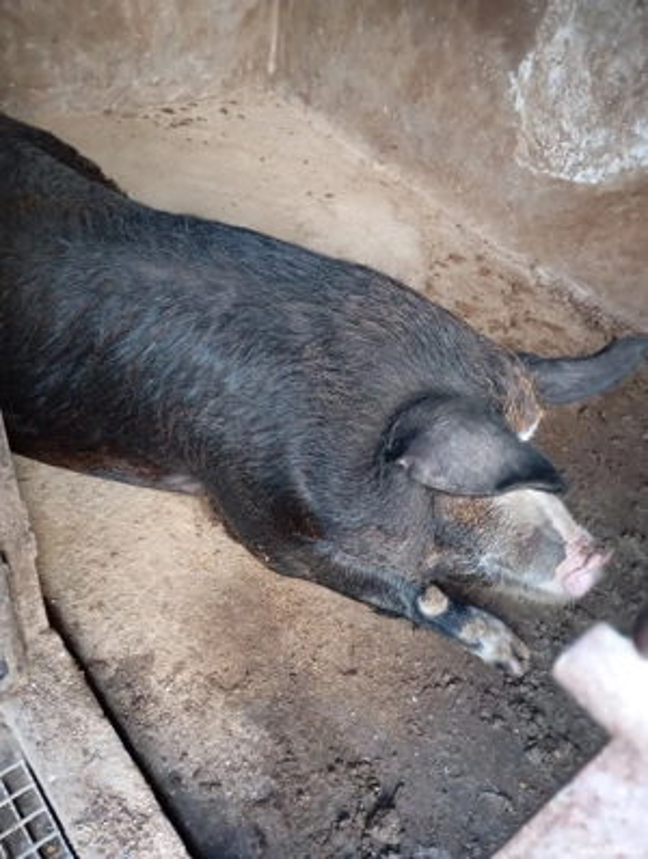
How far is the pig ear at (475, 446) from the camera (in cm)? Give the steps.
Endpoints: (388, 460), (548, 461)
Real size ≈ 25.3 cm
Apparent size = sqrt((548 - 388)^2 + (461 - 460)^2) = 160 px
Focal length ≈ 700 px
Depth = focal length * real size / apparent size = 700 * 25.3 / 160 = 110.7 cm
